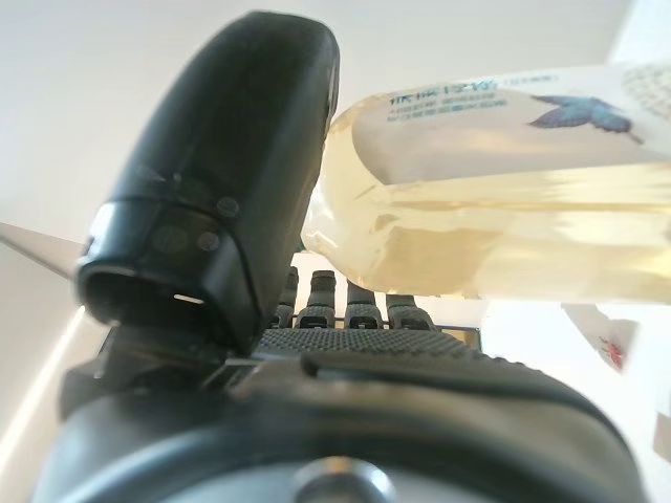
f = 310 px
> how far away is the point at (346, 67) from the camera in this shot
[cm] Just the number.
21.7
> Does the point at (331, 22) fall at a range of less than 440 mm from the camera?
yes
